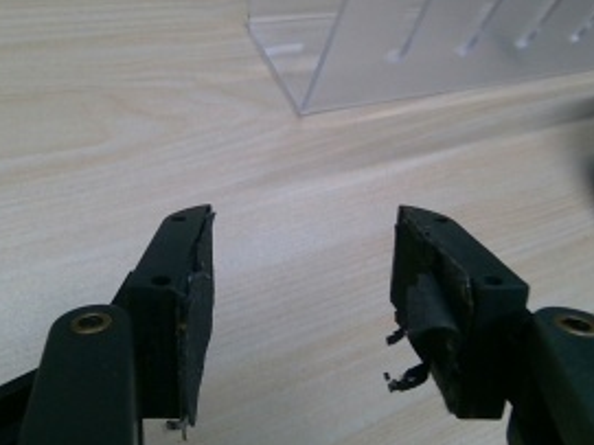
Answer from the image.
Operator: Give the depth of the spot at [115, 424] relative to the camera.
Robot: 52 millimeters
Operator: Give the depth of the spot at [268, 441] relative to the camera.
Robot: 134 millimeters
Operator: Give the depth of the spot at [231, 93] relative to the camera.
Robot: 206 millimeters
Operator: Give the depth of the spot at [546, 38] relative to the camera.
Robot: 240 millimeters
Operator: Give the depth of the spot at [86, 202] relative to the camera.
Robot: 158 millimeters
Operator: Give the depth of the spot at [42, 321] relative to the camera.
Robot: 134 millimeters
